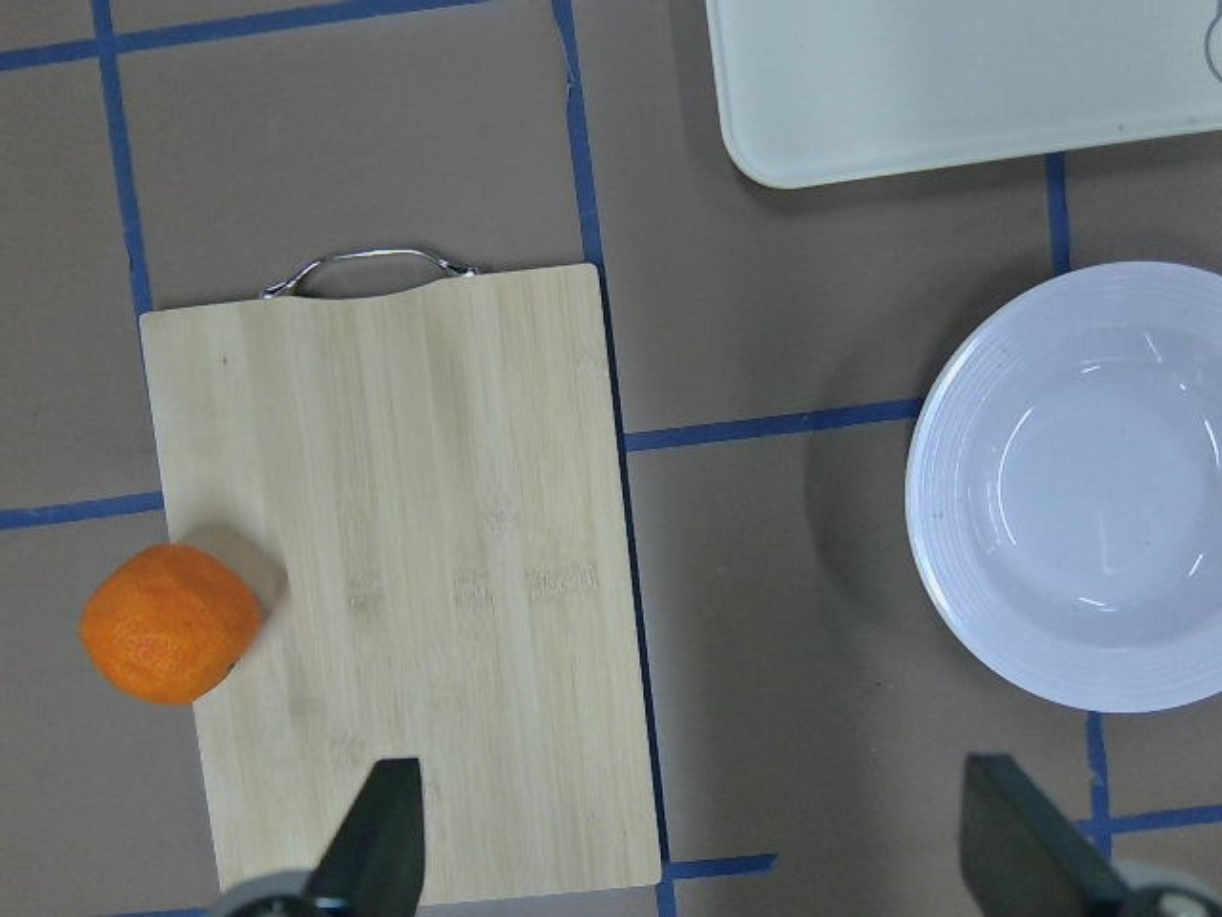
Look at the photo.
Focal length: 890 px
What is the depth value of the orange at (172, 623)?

Estimated at 42 cm.

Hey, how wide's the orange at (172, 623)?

Around 7 cm across.

